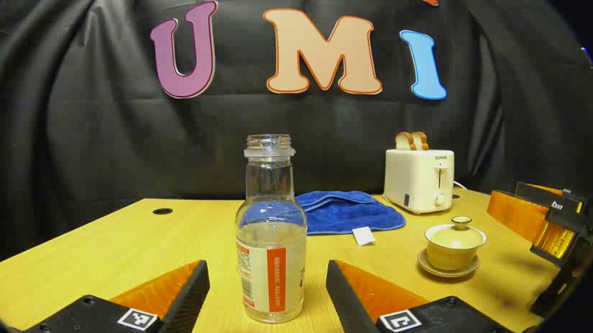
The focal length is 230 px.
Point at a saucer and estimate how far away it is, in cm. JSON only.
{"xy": [429, 268], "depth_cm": 19.8}
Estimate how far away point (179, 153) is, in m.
0.620
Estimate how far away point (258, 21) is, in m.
0.544
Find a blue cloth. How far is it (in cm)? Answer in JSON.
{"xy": [339, 210], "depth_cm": 44.9}
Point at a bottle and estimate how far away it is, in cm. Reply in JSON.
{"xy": [268, 216], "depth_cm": 15.9}
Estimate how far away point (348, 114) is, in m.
0.596
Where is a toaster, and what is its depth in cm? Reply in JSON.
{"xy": [419, 169], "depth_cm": 41.9}
